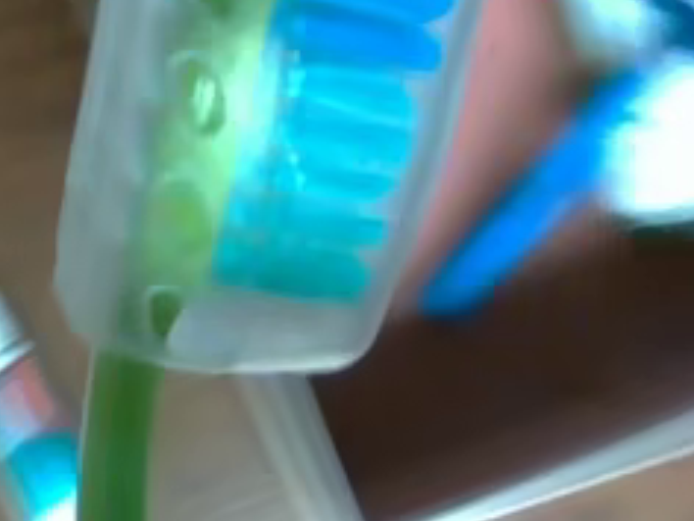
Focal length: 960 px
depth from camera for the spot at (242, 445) Approximately 11.8 in.
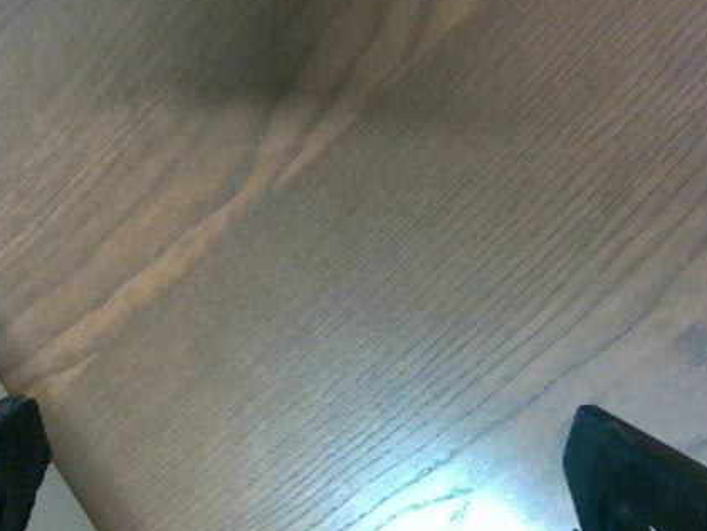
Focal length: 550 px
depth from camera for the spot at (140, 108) Approximately 11.8 in.
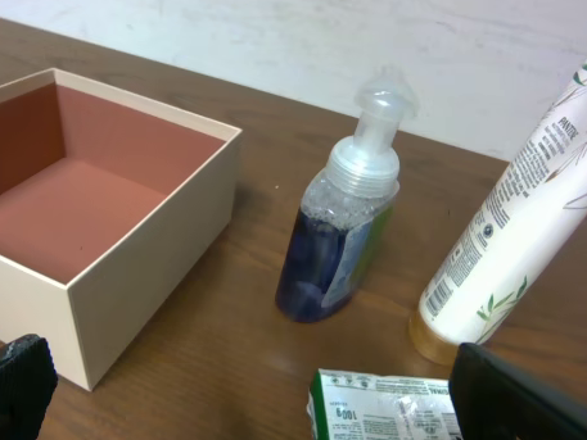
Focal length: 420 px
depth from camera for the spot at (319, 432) Approximately 9.0 in.
